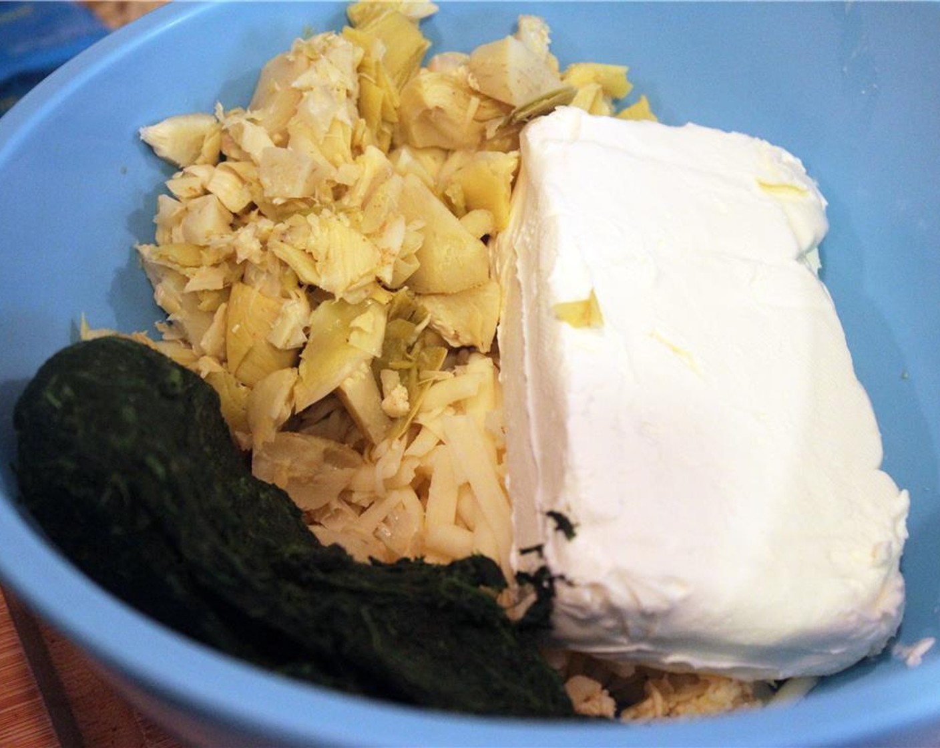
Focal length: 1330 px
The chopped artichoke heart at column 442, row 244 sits 26.8 centimetres from the camera.
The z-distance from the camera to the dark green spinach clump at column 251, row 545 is 21.8 centimetres.
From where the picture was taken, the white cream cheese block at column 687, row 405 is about 23.5 centimetres away.
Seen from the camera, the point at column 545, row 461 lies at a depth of 23.3 centimetres.
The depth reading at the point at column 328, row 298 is 26.2 centimetres.
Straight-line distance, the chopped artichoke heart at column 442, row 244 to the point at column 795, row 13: 10.7 centimetres.
